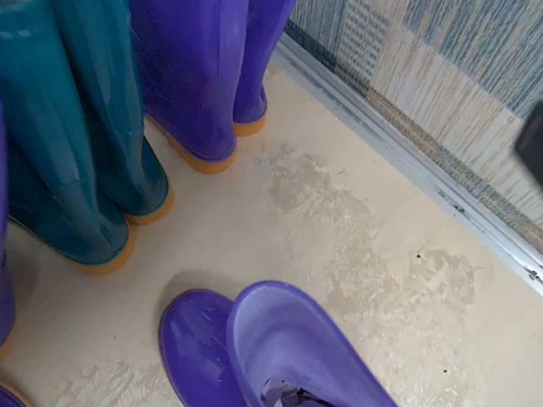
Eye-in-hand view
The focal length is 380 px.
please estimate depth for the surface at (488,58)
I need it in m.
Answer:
0.395 m
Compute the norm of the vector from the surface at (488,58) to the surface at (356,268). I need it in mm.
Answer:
266 mm
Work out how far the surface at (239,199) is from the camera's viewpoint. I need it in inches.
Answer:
17.8 in
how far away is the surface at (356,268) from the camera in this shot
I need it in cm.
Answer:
42.6 cm
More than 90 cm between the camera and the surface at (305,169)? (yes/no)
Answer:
no
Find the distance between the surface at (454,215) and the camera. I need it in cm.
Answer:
47.8 cm
